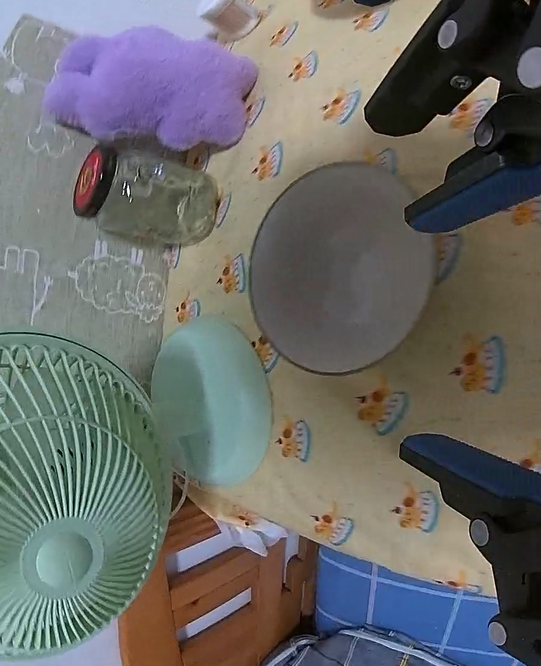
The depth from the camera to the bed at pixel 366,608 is 54 centimetres.
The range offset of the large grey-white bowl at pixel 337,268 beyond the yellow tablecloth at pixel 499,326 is 5 centimetres.
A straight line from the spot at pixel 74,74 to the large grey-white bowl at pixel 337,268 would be 34 centimetres long.
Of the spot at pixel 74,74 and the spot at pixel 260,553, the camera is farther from the spot at pixel 260,553.
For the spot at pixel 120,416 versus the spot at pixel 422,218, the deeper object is the spot at pixel 120,416.
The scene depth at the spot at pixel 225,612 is 53 centimetres.
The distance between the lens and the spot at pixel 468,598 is 43 centimetres.
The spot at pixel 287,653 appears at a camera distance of 57 centimetres.
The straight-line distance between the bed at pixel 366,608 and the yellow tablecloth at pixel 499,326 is 63 centimetres.
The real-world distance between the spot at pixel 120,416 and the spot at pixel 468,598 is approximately 60 centimetres.
